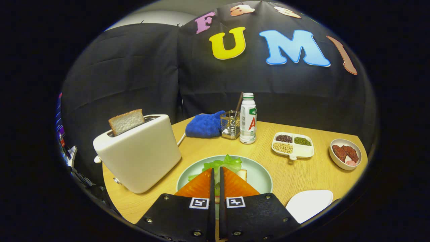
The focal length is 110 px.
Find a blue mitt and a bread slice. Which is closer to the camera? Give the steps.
Blue mitt: pixel (205, 124), depth ≈ 46.7 cm
Bread slice: pixel (127, 121), depth ≈ 19.6 cm
Comparison: 19.6 < 46.7
Answer: bread slice
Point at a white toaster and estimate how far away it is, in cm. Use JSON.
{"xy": [141, 158], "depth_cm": 17.7}
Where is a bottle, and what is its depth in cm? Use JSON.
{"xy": [249, 119], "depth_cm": 36.4}
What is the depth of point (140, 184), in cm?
16.2
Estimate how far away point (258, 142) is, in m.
0.41
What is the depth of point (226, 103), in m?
0.73
